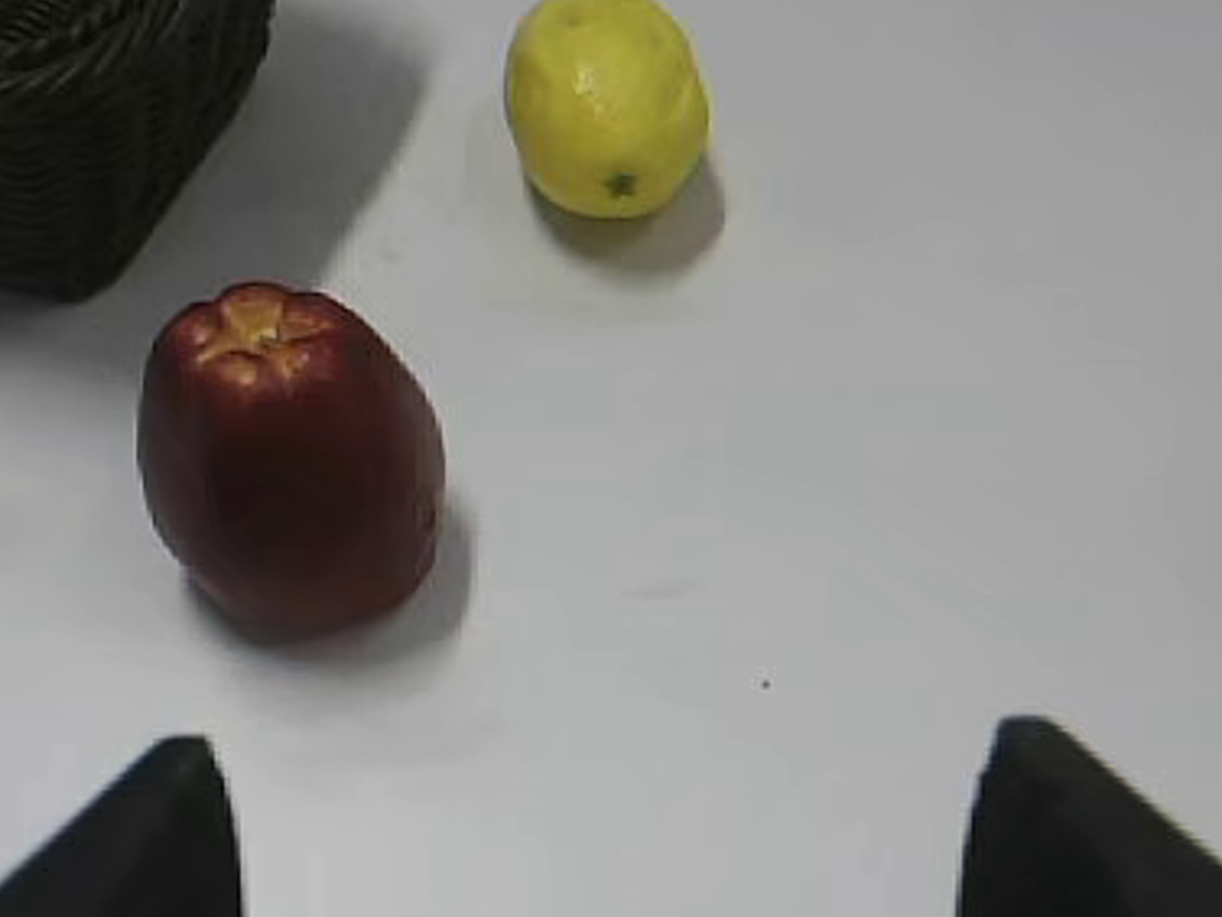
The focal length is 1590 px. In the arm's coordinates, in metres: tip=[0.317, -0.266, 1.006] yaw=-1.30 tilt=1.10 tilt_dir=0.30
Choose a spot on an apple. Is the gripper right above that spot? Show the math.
Apple: at (290, 460)
Spot straight below the gripper: below the picture
Gap right in the picture ≈ -0.078 m
Gap up in the picture ≈ 0.188 m
Picture right, in the arm's axes = (cos(yaw), sin(yaw)) = (cos(-1.30), sin(-1.30)) = (0.267, -0.964)
Picture up, in the arm's axes = (-sin(yaw), cos(yaw)) = (0.964, 0.267)
Move = gap right * picture right + gap up * picture up = -0.078 * (0.267, -0.964) + 0.188 * (0.964, 0.267) = (0.160, 0.125) m
Goal = tip + move = (0.317, -0.266) + (0.160, 0.125) = (0.477, -0.141) m
Length of the move = sqrt(0.160^2 + 0.125^2) = 0.203 m
Lined up (within 0.02 m)? 0.203 >= 0.02, so no
